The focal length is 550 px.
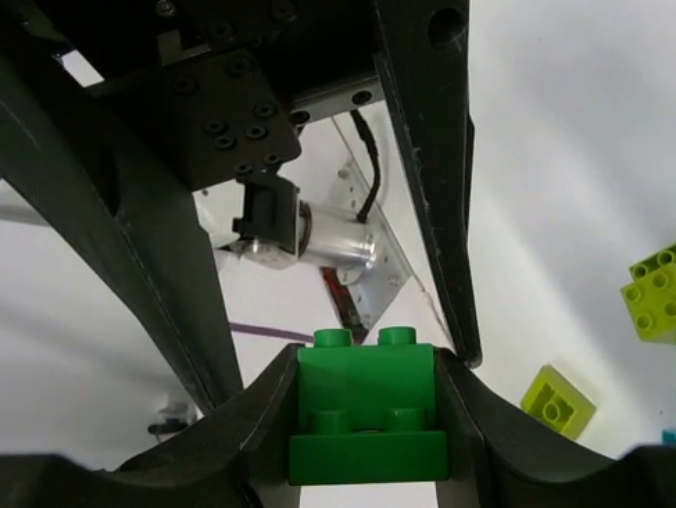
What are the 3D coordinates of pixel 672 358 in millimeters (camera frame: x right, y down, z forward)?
(199, 62, 307)

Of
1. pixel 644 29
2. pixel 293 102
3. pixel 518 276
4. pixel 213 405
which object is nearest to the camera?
pixel 213 405

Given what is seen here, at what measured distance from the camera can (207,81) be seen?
0.142 metres

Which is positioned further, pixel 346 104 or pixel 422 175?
pixel 346 104

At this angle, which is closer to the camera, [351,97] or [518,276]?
[351,97]

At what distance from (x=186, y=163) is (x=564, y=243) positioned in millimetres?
305

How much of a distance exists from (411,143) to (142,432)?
5.080 feet

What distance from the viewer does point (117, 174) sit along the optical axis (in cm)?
12.9

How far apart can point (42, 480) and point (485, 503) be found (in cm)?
5.6

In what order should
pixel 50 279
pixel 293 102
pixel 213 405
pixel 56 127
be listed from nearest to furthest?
pixel 56 127 < pixel 213 405 < pixel 293 102 < pixel 50 279

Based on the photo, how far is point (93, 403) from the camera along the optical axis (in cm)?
133.5

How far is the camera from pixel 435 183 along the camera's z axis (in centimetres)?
12.0

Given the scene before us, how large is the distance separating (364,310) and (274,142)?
439 millimetres

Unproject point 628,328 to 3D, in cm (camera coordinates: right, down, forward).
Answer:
(18.6, 4.7, 33.5)

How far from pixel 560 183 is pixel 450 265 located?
312 millimetres

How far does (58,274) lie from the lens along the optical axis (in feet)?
3.419

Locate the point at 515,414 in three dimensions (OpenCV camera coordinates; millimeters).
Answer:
(31, 28, 92)

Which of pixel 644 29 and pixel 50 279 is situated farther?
pixel 50 279

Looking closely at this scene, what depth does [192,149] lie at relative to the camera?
0.537ft

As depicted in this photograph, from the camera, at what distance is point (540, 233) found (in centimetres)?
40.8

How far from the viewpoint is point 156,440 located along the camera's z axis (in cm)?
152.3

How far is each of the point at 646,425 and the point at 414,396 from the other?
0.268 metres

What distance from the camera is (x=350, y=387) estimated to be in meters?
0.123
